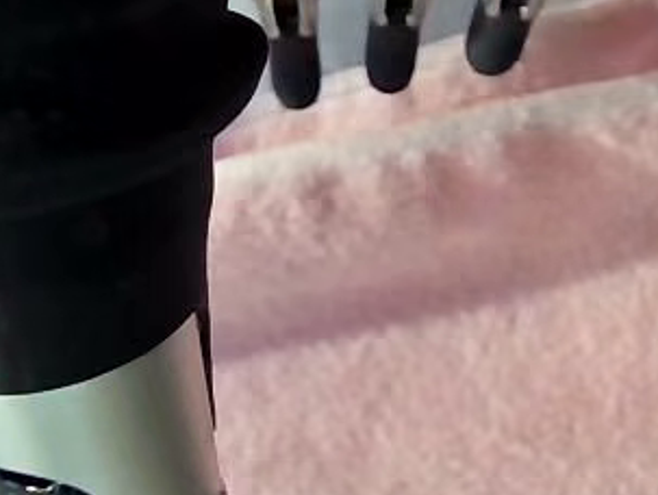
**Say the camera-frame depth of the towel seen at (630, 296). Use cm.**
Roughly 22.5 cm.

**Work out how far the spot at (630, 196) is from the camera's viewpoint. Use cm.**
Approximately 21.9 cm.

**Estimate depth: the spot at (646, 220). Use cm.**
Maybe 22.1 cm.

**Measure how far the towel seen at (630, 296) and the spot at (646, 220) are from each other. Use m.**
I get 0.027 m.

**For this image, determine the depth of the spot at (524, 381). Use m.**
0.230 m from the camera.

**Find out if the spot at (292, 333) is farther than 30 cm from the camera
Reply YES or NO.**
NO.

